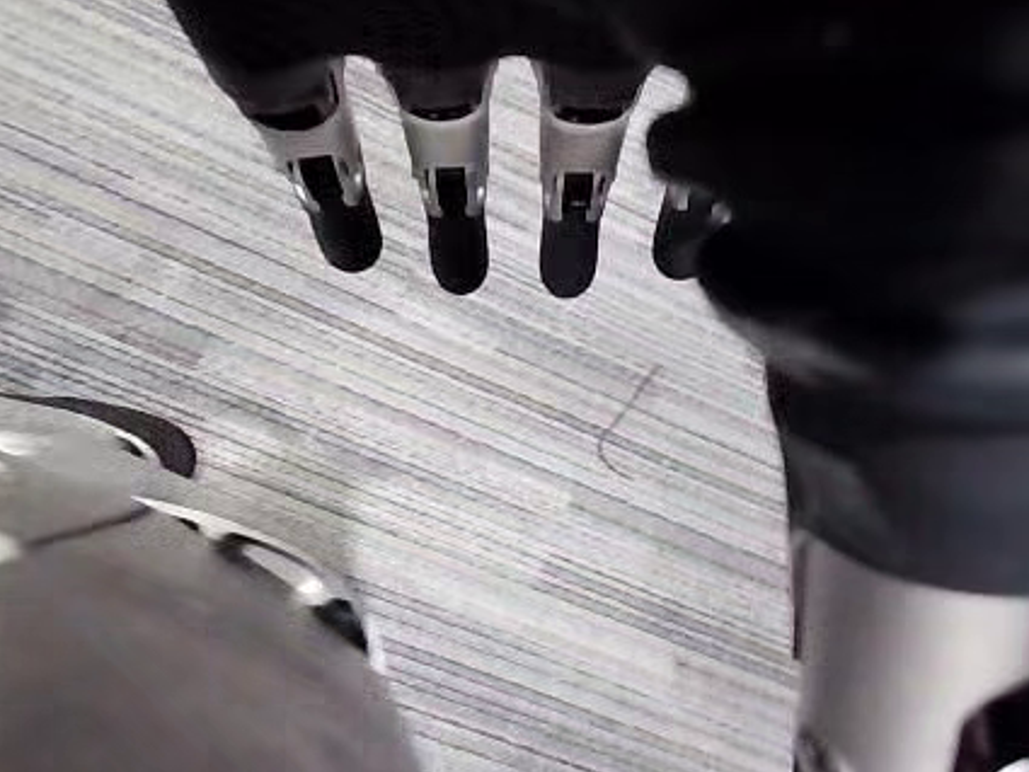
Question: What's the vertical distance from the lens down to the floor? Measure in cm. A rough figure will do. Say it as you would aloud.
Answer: fifty-eight centimetres

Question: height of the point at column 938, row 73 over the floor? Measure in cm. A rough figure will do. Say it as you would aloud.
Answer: fifty-four centimetres

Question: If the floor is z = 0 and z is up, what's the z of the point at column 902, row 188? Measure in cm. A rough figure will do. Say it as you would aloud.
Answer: fifty-three centimetres

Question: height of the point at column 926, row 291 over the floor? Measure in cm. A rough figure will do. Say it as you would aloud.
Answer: fifty-three centimetres

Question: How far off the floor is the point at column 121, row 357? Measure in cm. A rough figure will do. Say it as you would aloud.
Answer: zero centimetres

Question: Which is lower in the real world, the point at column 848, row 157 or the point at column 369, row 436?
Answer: the point at column 369, row 436

